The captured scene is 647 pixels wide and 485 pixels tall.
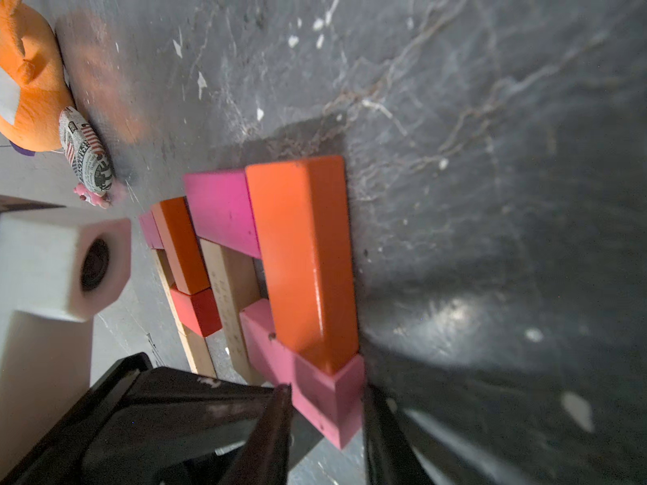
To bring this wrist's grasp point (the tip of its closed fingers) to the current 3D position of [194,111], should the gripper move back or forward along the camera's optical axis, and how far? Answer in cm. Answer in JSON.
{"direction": "forward", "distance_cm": 4.2}

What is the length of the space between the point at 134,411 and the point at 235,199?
0.280 ft

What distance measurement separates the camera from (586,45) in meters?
0.04

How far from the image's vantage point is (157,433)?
9.8cm

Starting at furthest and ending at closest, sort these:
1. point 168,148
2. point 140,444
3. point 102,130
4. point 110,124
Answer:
point 102,130 > point 110,124 > point 168,148 > point 140,444

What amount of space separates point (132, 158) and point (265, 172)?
247 millimetres

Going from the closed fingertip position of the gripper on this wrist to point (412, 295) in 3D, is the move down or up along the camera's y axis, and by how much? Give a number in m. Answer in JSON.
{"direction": "up", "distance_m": 0.037}

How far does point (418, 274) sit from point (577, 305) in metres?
0.03

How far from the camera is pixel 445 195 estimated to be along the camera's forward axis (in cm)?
6.0

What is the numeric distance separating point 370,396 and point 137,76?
22.7 cm

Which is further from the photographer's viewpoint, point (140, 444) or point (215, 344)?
point (215, 344)

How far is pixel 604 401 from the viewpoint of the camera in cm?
4.9

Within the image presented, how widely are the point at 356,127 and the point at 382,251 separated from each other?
0.105ft

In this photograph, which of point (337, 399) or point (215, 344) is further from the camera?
point (215, 344)

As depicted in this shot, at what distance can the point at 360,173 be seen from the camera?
7.5 cm

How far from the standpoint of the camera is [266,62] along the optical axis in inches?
3.53

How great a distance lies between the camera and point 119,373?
5.50 inches

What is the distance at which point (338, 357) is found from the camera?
8.6 cm

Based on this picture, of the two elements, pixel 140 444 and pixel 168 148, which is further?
pixel 168 148

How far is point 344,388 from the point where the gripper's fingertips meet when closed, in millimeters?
10

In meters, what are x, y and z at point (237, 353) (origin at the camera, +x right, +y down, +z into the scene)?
(-0.046, 0.055, 0.146)

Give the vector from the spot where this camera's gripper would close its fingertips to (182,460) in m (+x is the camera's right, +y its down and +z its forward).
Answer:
(-0.054, 0.022, 0.004)

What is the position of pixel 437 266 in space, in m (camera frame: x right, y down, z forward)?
(0.028, 0.006, 0.066)

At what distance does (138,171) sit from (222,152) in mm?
182

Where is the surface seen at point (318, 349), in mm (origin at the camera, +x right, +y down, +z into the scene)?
(-1, 32, 86)

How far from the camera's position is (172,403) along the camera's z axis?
11.1cm

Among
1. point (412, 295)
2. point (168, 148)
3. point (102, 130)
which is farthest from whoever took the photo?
point (102, 130)
